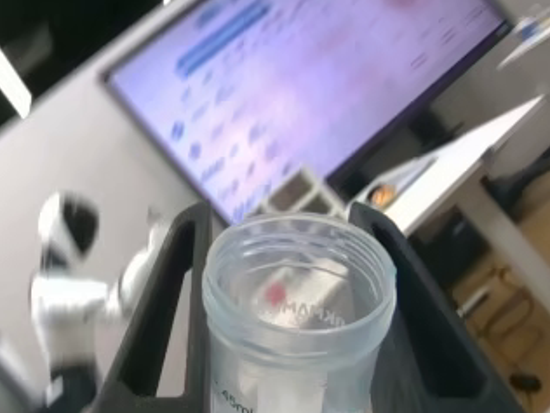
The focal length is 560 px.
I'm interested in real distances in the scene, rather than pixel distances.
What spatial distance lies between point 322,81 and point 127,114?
0.999 meters

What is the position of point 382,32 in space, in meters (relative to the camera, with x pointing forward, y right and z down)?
(3.035, 0.549, -0.900)

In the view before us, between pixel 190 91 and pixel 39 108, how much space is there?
0.835 m

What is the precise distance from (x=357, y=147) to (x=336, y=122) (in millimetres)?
164

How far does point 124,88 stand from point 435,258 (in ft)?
5.928

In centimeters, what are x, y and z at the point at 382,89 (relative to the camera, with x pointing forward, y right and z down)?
(300.4, 54.7, -59.8)

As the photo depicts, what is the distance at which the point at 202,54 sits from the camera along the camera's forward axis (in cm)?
284.2

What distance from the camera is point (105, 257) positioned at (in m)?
2.883

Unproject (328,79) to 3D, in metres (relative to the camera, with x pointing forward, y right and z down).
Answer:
(2.948, 0.264, -0.643)

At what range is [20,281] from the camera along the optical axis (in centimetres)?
279.2

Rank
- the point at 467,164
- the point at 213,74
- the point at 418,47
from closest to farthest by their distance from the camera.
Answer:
the point at 467,164, the point at 213,74, the point at 418,47

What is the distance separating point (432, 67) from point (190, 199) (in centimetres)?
145.5

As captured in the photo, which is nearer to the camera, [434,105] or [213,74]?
[213,74]

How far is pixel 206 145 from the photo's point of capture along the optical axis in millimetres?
2787

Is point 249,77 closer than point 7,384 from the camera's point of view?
No

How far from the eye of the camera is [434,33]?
3094 mm

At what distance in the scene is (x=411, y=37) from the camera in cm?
306.6

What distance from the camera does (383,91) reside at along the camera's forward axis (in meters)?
3.005

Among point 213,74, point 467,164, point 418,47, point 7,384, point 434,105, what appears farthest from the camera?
point 434,105

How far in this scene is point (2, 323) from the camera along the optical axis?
274.8cm

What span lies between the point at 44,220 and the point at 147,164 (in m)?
1.203

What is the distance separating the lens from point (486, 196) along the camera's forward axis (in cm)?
158.0

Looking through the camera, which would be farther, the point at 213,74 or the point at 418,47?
the point at 418,47
